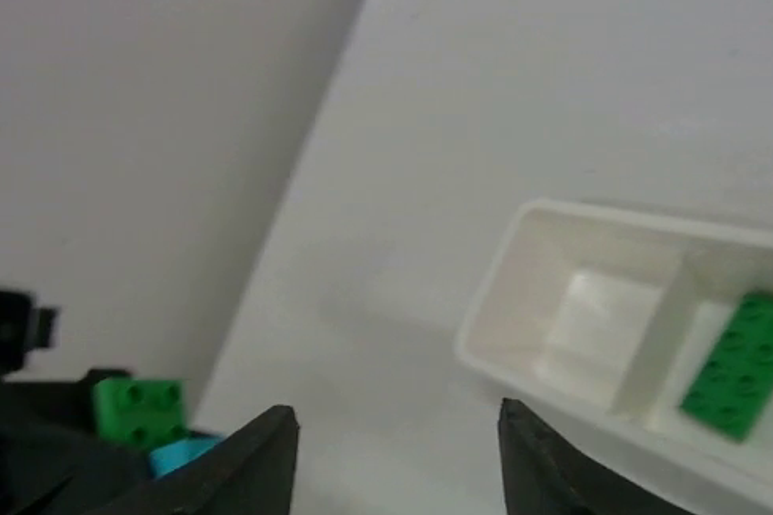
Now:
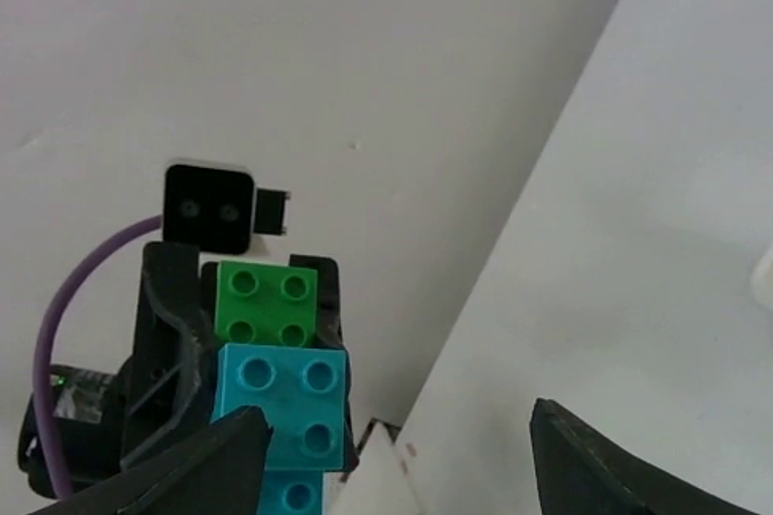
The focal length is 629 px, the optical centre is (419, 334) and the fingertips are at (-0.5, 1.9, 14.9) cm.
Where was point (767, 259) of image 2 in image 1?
[465, 331]
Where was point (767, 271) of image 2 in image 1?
[466, 341]
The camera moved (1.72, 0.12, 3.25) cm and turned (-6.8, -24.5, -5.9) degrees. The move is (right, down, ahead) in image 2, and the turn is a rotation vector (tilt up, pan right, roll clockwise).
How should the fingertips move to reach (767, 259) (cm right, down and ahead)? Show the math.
Same point in image 1: (465, 331)
Lens distortion: small, but the parallax is too slight for a reliable depth
Depth ≈ 26.0 cm
Right of the camera = (x − centre x) × depth / focal length = (767 − 419) × 26.0 / 629 = 14.4 cm
Down from the camera = (y − centre y) × depth / focal length = (259 − 334) × 26.0 / 629 = -3.1 cm
Offset = (right, down, depth) − fingertips = (14.4, -3.1, 26.0) − (-0.5, 1.9, 14.9) = (14.9, -5.0, 11.1) cm
Is that point where the fingertips would close? no
